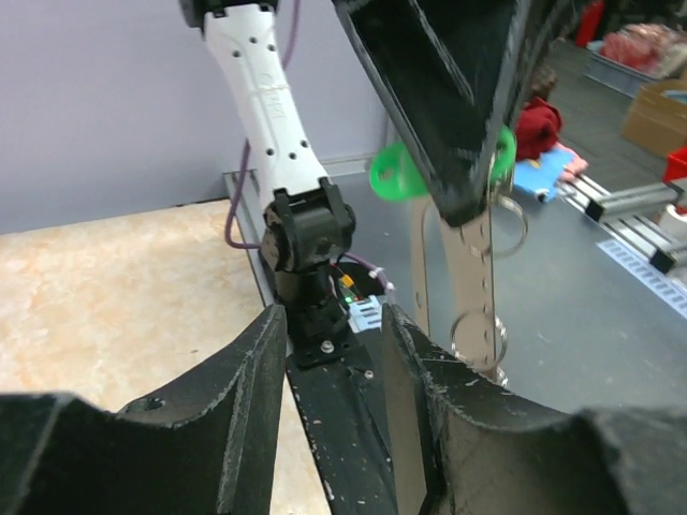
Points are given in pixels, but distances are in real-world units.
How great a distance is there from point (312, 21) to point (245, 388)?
0.682 metres

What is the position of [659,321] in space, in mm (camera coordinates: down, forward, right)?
(76, 551, 374)

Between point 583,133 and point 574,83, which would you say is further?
point 574,83

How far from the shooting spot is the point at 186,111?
2.198 ft

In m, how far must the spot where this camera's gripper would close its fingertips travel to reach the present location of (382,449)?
0.309

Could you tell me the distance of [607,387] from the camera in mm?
476

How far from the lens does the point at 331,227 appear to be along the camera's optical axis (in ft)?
1.477

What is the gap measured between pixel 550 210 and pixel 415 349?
0.691 m

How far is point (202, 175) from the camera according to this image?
74.0 cm

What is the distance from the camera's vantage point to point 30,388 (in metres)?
0.447

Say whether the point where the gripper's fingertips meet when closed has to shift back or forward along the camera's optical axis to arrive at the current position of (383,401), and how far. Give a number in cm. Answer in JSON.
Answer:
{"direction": "forward", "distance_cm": 30.1}

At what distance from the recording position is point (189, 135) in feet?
2.276

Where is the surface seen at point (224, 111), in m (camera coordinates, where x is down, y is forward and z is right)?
(-0.220, 0.691, -0.178)

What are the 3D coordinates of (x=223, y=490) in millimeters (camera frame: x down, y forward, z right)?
(34, 68, -18)

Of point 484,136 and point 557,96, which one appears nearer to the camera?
point 484,136

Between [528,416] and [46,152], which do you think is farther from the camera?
[46,152]

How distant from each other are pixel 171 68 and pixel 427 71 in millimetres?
574

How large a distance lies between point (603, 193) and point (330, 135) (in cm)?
45.6

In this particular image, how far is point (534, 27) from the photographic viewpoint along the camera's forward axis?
0.505 ft

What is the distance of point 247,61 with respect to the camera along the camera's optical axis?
0.434m

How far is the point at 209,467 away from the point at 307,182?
400mm

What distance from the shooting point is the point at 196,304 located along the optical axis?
546 mm

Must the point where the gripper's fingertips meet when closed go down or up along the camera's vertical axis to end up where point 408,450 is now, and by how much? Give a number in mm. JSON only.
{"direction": "down", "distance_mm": 20}

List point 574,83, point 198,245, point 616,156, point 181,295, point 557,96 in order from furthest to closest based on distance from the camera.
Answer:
point 574,83
point 557,96
point 616,156
point 198,245
point 181,295

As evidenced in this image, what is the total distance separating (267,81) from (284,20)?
0.264m

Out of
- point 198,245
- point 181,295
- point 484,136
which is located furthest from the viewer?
point 198,245

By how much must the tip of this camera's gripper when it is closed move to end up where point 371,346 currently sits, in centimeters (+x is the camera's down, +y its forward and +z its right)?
(7.6, 35.2, 3.3)
